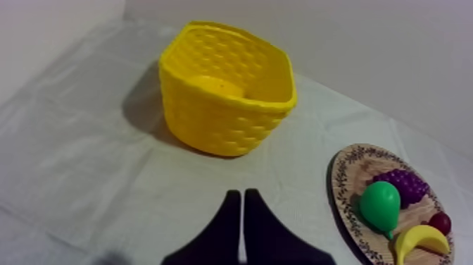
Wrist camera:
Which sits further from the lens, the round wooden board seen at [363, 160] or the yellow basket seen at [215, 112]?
the round wooden board
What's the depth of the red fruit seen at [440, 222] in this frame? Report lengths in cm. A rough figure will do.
37 cm
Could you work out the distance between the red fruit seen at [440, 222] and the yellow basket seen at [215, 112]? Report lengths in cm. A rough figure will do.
44 cm
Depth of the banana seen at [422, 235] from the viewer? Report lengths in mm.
345 mm
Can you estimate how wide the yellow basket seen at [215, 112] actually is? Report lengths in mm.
173 mm
